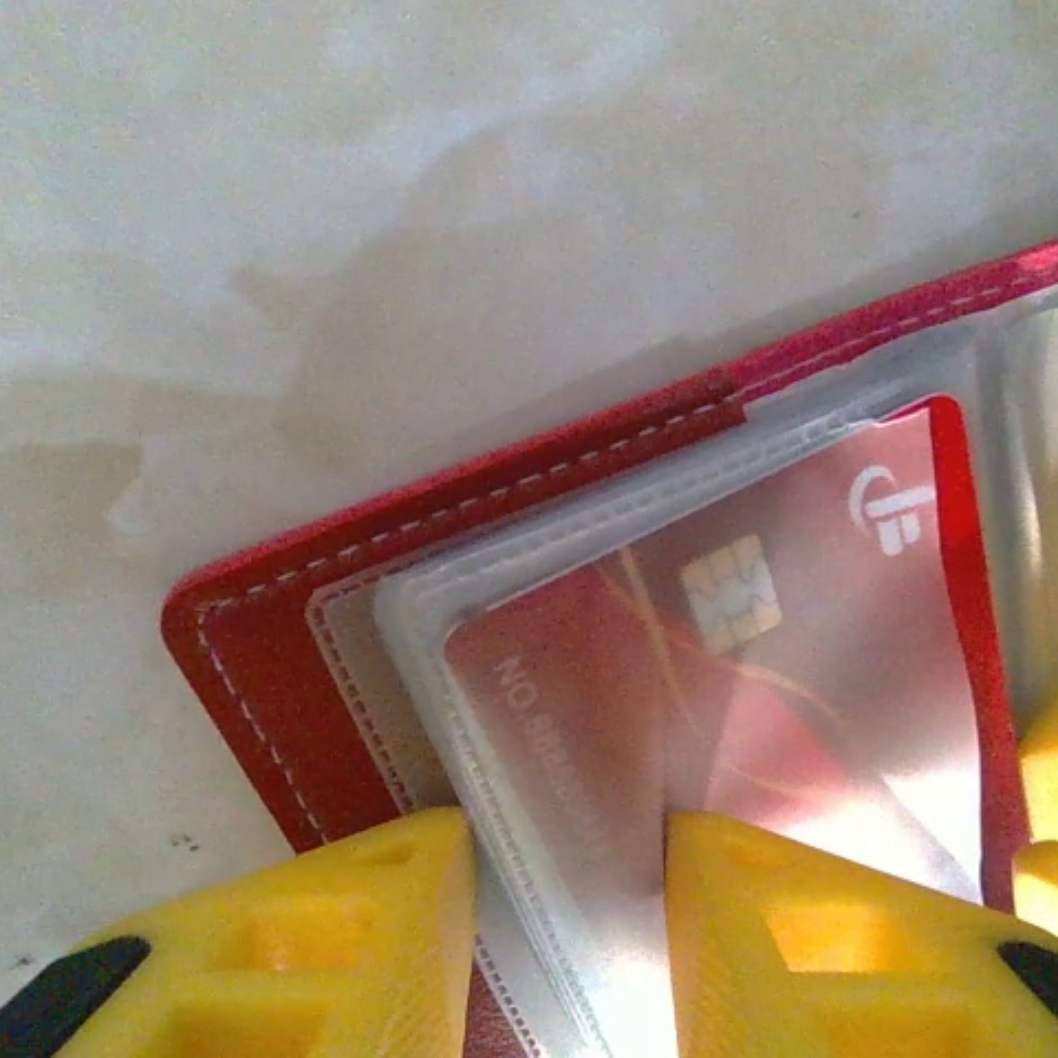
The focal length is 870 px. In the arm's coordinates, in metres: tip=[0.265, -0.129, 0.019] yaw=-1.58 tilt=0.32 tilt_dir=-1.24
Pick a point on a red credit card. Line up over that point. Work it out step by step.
Red credit card: pixel (754, 662)
Spot straight below the gripper: (570, 852)
Error right in the picture ≈ 0.018 m
Error up in the picture ≈ 0.023 m
Picture right, in the arm's axes = (cos(yaw), sin(yaw)) = (cos(-1.58), sin(-1.58)) = (-0.009, -1.000)
Picture up, in the arm's axes = (-sin(yaw), cos(yaw)) = (1.000, -0.009)
Move = error right × picture right + error up × picture up = 0.018 × (-0.009, -1.000) + 0.023 × (1.000, -0.009) = (0.023, -0.018) m
Goal = tip + move = (0.265, -0.129) + (0.023, -0.018) = (0.288, -0.147) m
Length of the move = √(0.023² + (-0.018)²) = 0.029 m
Lined up to begin with (within 0.02 m)? 0.029 ≥ 0.02, so no
